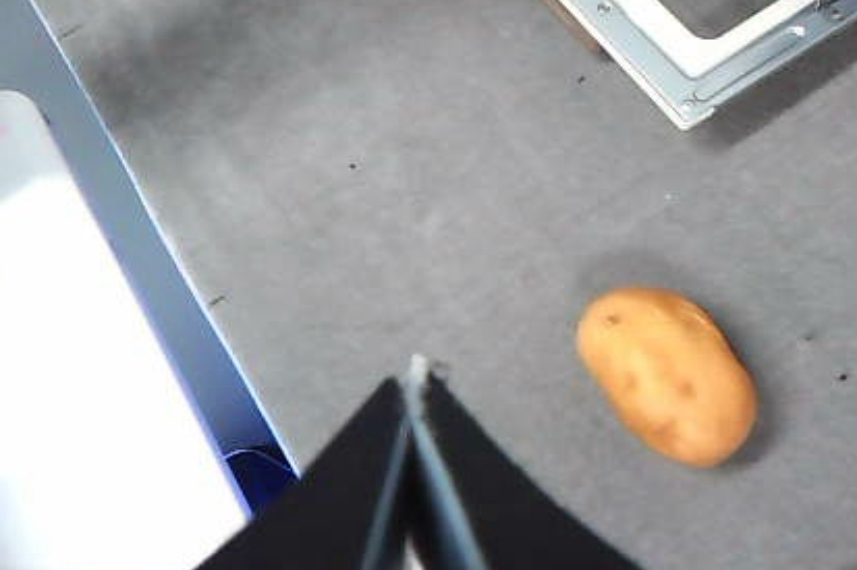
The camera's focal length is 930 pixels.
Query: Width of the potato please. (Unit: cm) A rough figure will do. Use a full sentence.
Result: The width across the potato works out to 6 centimeters.
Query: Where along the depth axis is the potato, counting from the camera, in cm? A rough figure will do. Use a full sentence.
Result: The potato appears at a camera distance of 43 centimeters.
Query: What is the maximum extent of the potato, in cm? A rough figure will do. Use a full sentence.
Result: A ruler laid along the potato would read about 9 centimeters.
